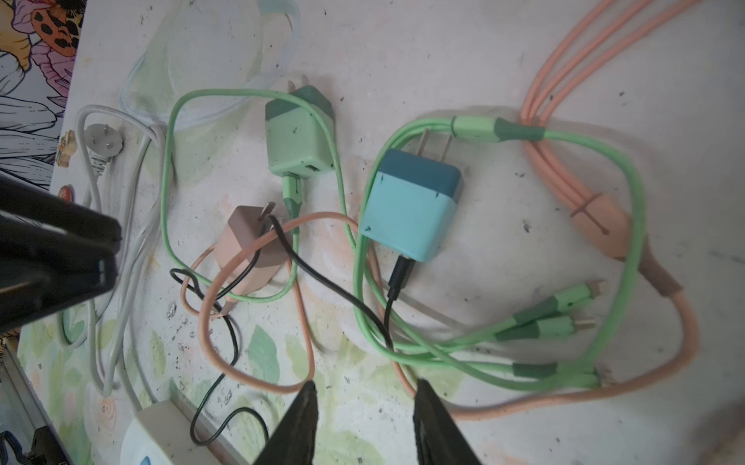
- If the green charger plug near (298, 150) were knocked directly away from the teal charger plug near (417, 185), would it slide toward the right or left edge of the picture?
- Left
- Which way, left or right, would the teal charger plug near (417, 185) travel in the picture if someone kicked it straight at the green charger plug near (298, 150)?
- Left
